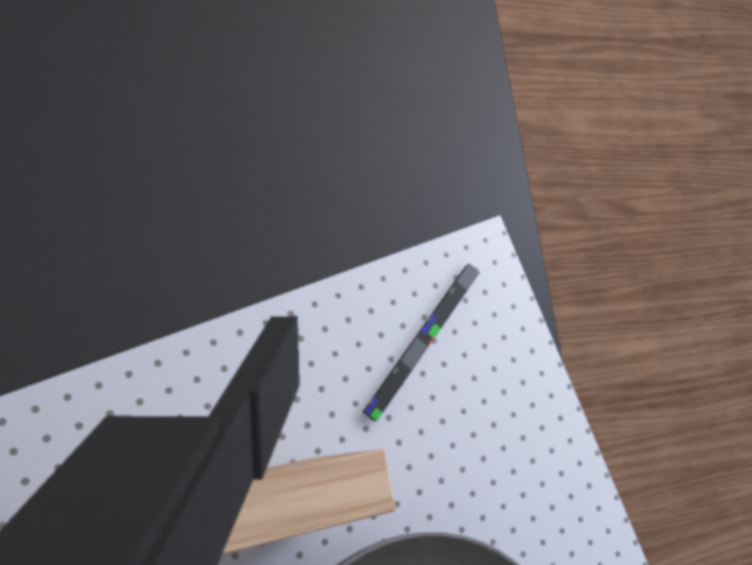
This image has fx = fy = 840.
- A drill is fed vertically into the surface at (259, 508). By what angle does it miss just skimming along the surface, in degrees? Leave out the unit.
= 90
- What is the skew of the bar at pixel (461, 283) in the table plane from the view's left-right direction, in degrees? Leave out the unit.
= 54
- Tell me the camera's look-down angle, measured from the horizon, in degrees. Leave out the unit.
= 66
